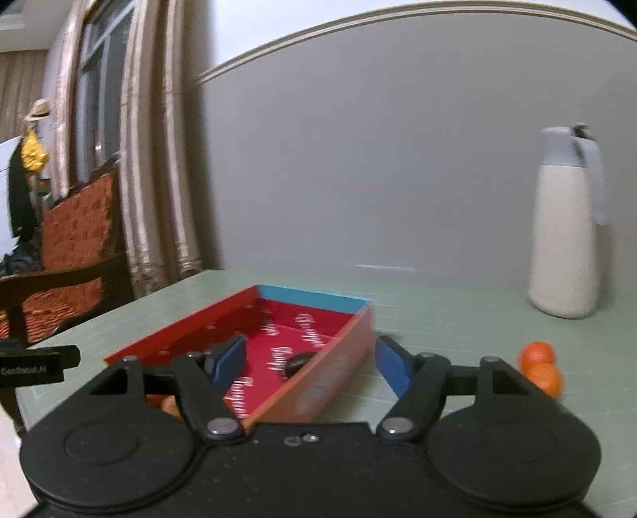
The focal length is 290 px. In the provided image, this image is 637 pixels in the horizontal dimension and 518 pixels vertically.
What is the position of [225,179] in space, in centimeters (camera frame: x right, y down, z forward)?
(-22.7, -24.3, 73.9)

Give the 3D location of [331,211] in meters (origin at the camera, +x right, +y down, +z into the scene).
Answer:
(0.043, -0.125, 0.616)

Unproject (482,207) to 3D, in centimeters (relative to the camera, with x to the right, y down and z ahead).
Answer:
(30.8, -11.4, 46.2)

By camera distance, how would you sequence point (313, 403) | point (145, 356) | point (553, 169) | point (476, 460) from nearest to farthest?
point (476, 460) → point (313, 403) → point (145, 356) → point (553, 169)

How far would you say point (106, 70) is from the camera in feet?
3.648

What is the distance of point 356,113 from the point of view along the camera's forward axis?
1.738 ft

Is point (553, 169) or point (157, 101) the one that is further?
point (157, 101)

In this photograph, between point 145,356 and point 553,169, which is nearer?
point 145,356

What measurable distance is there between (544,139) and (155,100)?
91.2 centimetres

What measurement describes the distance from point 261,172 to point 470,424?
2.291ft

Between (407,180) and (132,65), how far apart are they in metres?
0.847

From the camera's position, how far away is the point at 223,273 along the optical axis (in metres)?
0.709

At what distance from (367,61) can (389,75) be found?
5.8 cm

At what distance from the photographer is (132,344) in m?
0.255

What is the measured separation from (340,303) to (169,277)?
0.608 metres

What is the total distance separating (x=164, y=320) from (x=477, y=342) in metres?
0.478

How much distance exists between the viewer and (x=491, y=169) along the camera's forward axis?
43.5cm

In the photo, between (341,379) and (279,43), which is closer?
(341,379)

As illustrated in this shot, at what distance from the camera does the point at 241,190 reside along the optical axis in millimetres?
721

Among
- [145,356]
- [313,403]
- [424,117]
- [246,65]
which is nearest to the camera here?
[313,403]

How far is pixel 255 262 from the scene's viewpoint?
29.79 inches

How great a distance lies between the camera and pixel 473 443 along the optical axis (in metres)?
0.046

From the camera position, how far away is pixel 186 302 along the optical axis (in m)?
0.533
